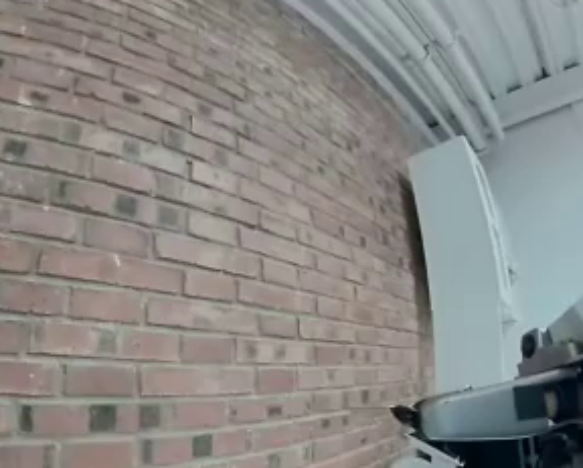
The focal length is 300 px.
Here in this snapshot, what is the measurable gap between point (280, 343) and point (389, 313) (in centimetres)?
56.6

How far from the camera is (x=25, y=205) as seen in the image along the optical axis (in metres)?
0.365

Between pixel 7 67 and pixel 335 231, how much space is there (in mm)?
893

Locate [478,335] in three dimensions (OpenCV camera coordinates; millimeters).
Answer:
(727, 337, 1104)

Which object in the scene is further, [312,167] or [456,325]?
[456,325]

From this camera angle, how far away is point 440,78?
75.95 inches

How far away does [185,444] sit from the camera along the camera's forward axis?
41.6 centimetres

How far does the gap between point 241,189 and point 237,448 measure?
0.565m

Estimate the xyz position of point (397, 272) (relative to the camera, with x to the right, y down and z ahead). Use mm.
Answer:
(414, 136, 1219)

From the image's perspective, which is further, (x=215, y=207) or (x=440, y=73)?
(x=440, y=73)

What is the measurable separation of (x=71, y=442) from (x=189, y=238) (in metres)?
0.415

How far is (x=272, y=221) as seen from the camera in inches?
29.89

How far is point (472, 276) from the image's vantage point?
1186 millimetres

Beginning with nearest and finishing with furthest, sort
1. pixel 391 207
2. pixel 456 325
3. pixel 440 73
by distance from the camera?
pixel 456 325
pixel 391 207
pixel 440 73

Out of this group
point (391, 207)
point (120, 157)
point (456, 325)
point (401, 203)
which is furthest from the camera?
point (401, 203)

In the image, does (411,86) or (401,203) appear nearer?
(401,203)

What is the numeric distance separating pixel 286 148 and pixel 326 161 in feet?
0.646

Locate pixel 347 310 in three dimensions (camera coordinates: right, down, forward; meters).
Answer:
(0.165, 0.214, 0.884)

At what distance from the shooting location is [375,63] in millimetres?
1821

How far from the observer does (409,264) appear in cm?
133.1

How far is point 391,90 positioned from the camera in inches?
79.75

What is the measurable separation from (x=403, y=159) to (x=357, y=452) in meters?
1.431

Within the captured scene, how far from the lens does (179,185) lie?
59.4 cm
